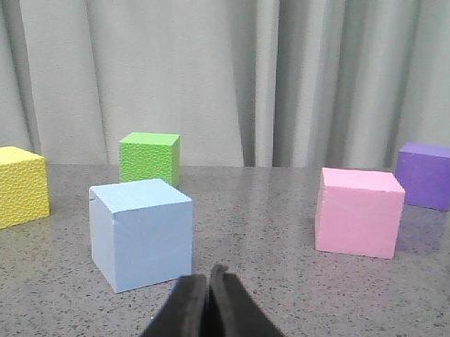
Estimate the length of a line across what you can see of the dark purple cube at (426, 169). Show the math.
True size ≈ 7.3 cm
Endpoints: (420, 205), (431, 145)
Apparent size = √((431 - 420)² + (205 - 145)²) = 61 px
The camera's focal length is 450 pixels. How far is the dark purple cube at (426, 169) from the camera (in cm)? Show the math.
Distance = focal length · true size / apparent size = 450 · 7.3 / 61 = 53.9 cm
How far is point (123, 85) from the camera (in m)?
0.617
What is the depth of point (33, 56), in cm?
57.8
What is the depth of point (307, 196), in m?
0.528
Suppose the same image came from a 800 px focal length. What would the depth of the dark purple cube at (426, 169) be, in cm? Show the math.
Distance = focal length · true size / apparent size = 800 · 7.3 / 61 = 95.7 cm
